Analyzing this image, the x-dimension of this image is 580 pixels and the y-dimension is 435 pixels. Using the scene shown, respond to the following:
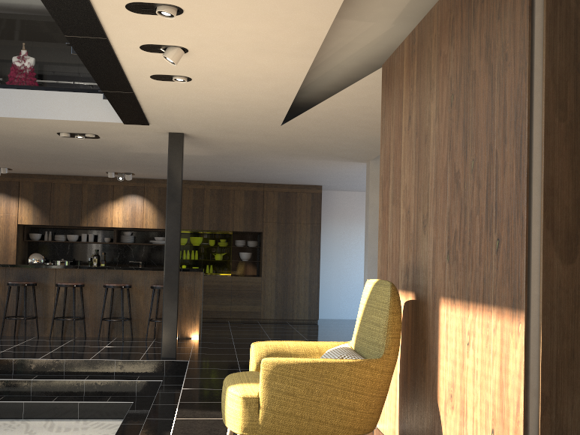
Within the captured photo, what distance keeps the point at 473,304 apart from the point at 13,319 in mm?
8132

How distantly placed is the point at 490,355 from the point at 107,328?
7.74 metres

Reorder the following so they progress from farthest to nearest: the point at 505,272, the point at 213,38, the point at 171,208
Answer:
1. the point at 171,208
2. the point at 213,38
3. the point at 505,272

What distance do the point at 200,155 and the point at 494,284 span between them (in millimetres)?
7280

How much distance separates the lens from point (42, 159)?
10555mm

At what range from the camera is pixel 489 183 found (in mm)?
2985

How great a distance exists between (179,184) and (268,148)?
155cm

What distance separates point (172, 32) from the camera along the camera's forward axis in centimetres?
446

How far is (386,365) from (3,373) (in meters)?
5.45

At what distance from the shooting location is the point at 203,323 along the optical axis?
12142 mm

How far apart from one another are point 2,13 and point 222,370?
89.6 feet

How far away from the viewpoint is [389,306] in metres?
3.70

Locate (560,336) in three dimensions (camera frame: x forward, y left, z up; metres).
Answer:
(2.60, -1.06, -0.47)

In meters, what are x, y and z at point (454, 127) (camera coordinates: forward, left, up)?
(3.46, -0.85, 0.47)

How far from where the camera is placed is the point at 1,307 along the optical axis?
376 inches

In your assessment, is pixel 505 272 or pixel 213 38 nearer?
pixel 505 272

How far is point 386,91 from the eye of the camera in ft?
16.0

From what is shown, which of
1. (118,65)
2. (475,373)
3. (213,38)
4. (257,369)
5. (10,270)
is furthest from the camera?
(10,270)

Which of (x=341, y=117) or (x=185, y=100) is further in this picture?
(x=341, y=117)

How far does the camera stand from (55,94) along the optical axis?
744 cm

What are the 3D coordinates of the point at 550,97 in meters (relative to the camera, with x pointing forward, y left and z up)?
(2.65, -1.03, 0.47)

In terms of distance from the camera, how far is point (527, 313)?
264cm

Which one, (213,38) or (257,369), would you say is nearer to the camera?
(257,369)
